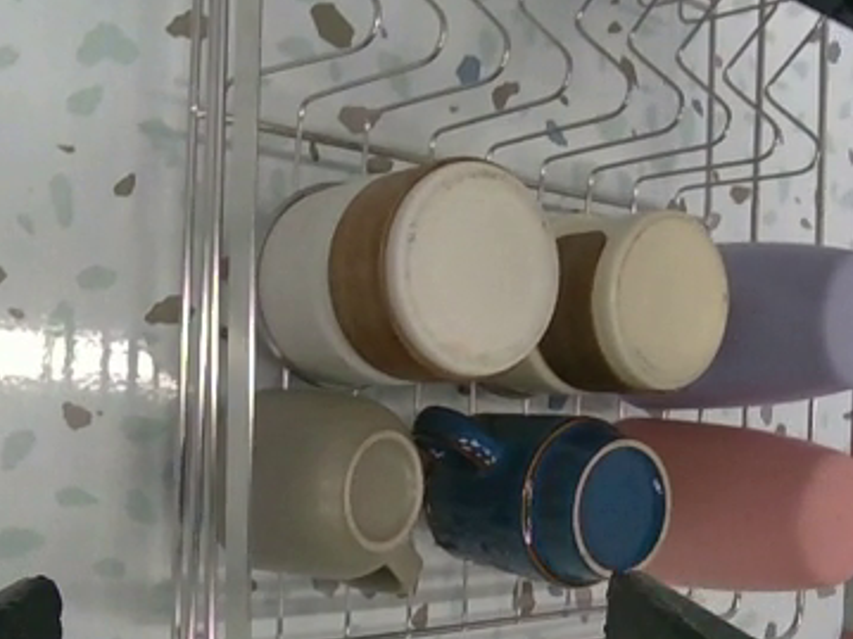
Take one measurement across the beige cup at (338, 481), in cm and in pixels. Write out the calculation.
Physical size: about 6.1 cm
Edge pixels: (334, 580), (342, 392)
Size in the image = sqrt((342 - 334)^2 + (580 - 392)^2) = 188 px
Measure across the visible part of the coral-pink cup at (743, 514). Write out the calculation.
Physical size: about 6.4 cm
Edge pixels: (737, 590), (751, 431)
Size in the image = sqrt((751 - 737)^2 + (590 - 431)^2) = 160 px
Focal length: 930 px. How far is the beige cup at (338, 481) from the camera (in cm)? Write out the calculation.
Distance from the camera = focal length * physical size / size in the image = 930 * 6.1 / 188 = 30.2 cm
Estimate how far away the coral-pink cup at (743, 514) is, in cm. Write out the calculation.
Distance from the camera = focal length * physical size / size in the image = 930 * 6.4 / 160 = 37.2 cm
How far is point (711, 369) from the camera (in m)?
0.38
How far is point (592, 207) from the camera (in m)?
0.46
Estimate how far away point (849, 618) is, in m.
0.41
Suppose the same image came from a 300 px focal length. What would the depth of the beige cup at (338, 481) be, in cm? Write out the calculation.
Distance from the camera = focal length * physical size / size in the image = 300 * 6.1 / 188 = 9.7 cm
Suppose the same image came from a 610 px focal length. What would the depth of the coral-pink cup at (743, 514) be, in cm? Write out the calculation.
Distance from the camera = focal length * physical size / size in the image = 610 * 6.4 / 160 = 24.4 cm
